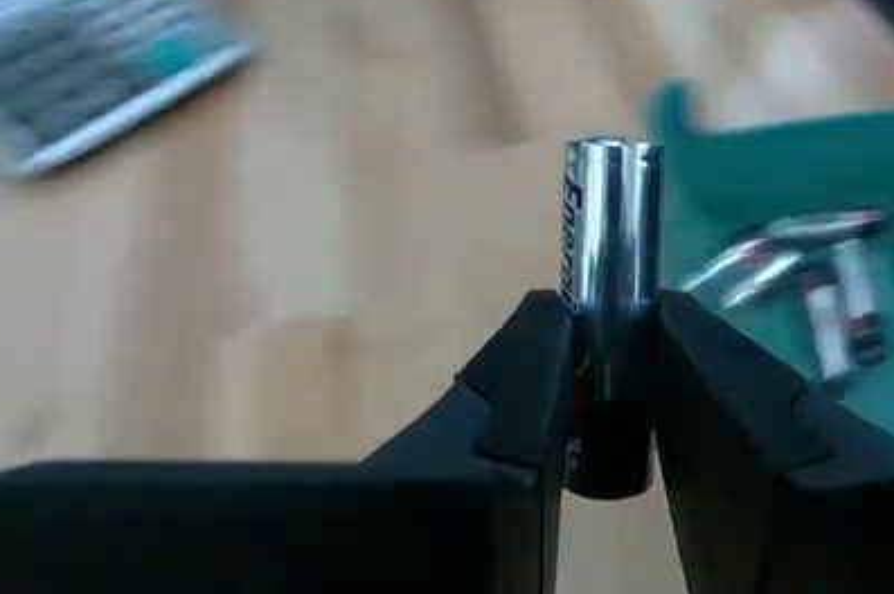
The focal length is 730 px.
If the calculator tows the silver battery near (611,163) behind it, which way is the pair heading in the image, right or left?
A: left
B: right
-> A
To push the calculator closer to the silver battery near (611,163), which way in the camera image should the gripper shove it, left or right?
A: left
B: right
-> B
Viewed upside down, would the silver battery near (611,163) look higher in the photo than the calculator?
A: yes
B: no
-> A
